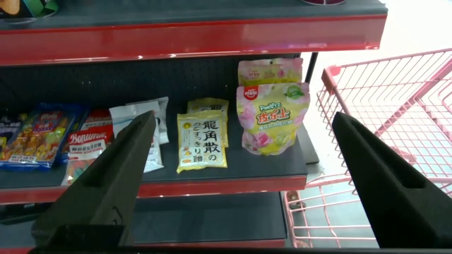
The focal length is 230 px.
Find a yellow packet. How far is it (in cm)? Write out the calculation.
Pixel: (200, 124)
Edges: (179, 143), (222, 139)
Size in pixels = sqrt((222 - 179)^2 + (143 - 139)^2) = 43 px
Real size: about 12.1 cm
Depth = focal length * real size / size in pixels = 230 * 12.1 / 43 = 64.7 cm
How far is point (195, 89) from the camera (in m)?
0.75
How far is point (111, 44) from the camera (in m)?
0.28
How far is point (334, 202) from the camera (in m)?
1.11
